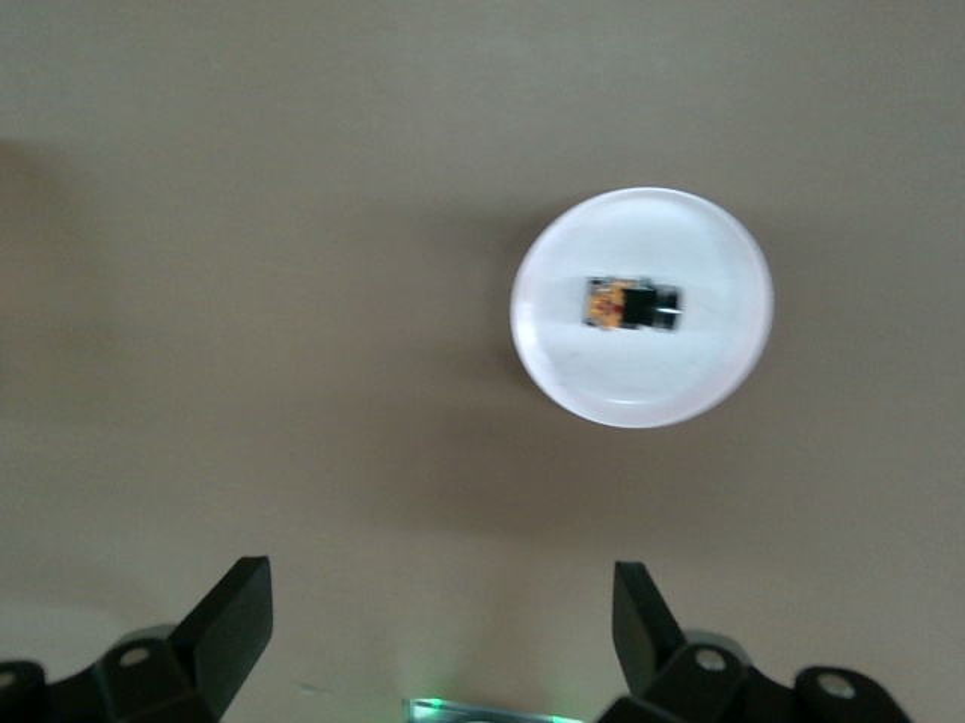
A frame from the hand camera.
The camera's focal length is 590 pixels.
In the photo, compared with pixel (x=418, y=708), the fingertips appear higher.
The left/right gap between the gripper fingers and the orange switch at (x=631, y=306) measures 11.7 centimetres to the right.
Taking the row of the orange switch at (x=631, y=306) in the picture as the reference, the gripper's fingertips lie below it.
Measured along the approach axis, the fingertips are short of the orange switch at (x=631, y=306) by 26.4 centimetres.
